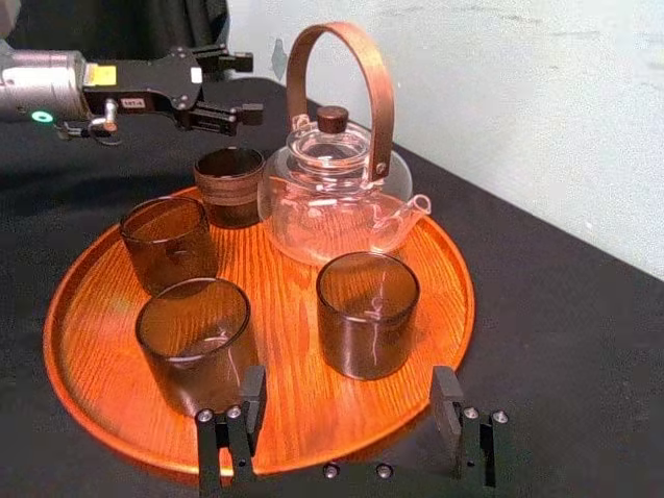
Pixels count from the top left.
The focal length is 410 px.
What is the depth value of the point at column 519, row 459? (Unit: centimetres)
Roughly 23.0 cm.

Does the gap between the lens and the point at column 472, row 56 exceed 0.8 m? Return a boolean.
false

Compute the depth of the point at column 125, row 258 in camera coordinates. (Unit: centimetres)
37.4 cm, roughly.

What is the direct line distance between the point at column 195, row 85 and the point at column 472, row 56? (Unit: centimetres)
~29.7 cm

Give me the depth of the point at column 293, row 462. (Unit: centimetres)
It's roughly 21.4 cm from the lens.

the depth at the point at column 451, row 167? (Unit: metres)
Somewhere near 0.526 m.

